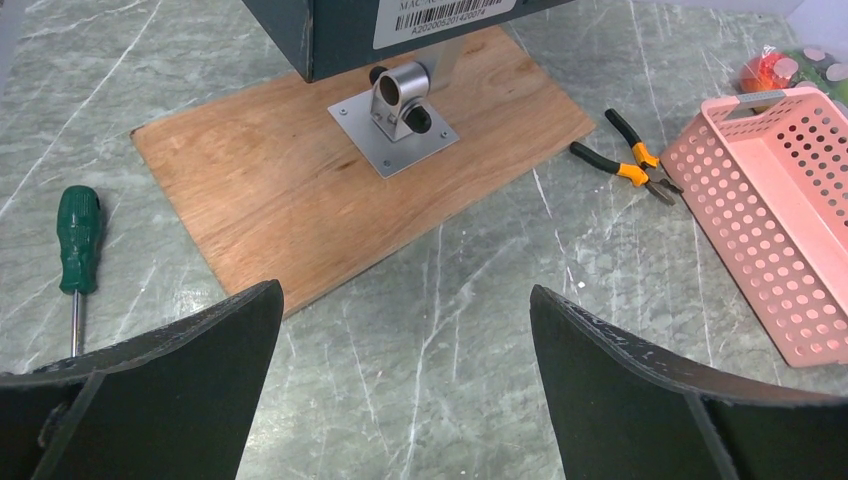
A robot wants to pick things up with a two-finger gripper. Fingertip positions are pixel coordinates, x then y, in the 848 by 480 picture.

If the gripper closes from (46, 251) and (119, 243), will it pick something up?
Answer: Yes

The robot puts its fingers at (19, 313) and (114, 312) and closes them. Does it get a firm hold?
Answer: No

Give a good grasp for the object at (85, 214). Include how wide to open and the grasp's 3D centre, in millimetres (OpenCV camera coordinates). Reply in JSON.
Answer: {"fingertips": [[47, 250], [114, 247]], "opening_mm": 46, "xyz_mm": [-270, 5, 337]}

